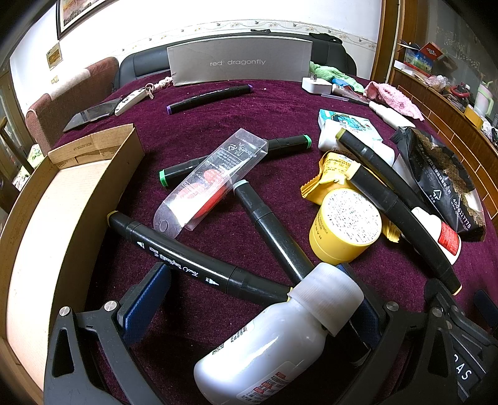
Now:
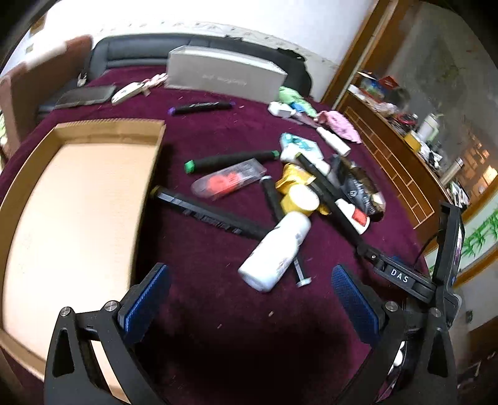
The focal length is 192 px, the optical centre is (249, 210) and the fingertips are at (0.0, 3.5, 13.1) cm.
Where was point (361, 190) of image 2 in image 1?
[448, 188]
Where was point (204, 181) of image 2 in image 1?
[172, 197]
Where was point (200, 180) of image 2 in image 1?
[169, 196]
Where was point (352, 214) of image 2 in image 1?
[439, 234]
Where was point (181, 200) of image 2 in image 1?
[134, 231]
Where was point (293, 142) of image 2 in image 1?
[335, 119]
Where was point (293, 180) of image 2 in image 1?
[333, 181]
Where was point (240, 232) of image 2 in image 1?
[219, 286]
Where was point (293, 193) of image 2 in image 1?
[332, 208]
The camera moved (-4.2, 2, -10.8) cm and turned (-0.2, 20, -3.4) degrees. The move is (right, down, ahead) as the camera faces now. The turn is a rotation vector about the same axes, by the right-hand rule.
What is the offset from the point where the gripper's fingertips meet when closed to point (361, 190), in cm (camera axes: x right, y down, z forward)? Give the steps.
Same point in image 1: (448, 188)
Lens distortion: too large to triangulate
Estimated depth: about 25.0 cm
Right of the camera: about 16.8 cm
Down from the camera: about -3.0 cm
Offset = (right, down, depth) - fingertips = (16.8, -3.0, 25.0) - (0.0, 3.5, 13.1) = (16.8, -6.5, 11.9) cm
Would the fingertips close on that exact spot? no
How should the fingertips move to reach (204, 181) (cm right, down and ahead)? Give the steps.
Same point in image 1: (172, 197)
Lens distortion: small
Without the rotation = (172, 197) rotated by (0.2, -20, 3.4) degrees = (78, 185)
Disparity in x = 78 - 204 = -126 px
Pixels from centre = 78 - 249 = -171 px
Depth = (focal length * move right - pixels from centre * move ahead) / disparity = (192 * (-4.2) - (-171) * (-10.8)) / (-126) = (-806.4 - 1846.8) / (-126) = -2653.2 / (-126) = 21.1 cm
Right of the camera: about -5.1 cm
Down from the camera: about -3.3 cm
Offset = (right, down, depth) - fingertips = (-5.1, -3.3, 21.1) - (0.0, 3.5, 13.1) = (-5.1, -6.8, 8.0) cm
Would the fingertips close on that exact spot? no
